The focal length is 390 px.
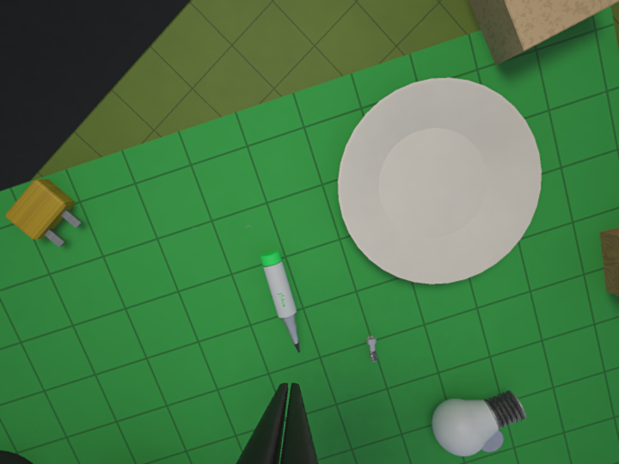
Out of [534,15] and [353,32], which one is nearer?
[534,15]

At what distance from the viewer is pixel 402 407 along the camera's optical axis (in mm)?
366

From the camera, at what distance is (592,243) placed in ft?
1.129

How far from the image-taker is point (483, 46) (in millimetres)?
315

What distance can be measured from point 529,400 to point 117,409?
0.384 metres

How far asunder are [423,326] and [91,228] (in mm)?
302

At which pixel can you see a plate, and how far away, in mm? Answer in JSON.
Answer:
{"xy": [439, 180], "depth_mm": 328}

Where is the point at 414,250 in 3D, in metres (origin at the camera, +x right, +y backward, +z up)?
(0.089, -0.331, -0.016)

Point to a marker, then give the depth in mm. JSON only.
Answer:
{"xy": [281, 293], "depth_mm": 328}

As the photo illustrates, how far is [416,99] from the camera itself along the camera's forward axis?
30.5 cm

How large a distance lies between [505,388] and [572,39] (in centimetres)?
30.7

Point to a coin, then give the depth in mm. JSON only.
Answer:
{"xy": [493, 442], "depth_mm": 372}

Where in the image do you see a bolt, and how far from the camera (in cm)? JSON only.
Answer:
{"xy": [371, 347], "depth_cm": 34.7}

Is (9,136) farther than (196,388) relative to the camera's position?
Yes

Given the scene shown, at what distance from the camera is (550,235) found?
0.342 metres

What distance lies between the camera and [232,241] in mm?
336

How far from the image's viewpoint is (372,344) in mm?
345

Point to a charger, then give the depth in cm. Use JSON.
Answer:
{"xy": [43, 211], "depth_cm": 31.2}

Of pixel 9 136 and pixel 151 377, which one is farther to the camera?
pixel 9 136

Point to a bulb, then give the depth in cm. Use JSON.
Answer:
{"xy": [474, 421], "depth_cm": 32.7}

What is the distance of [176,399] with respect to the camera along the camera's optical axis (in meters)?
0.359

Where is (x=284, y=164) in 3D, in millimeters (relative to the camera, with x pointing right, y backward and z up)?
(-20, -327, 56)

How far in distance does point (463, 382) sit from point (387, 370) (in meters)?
0.073
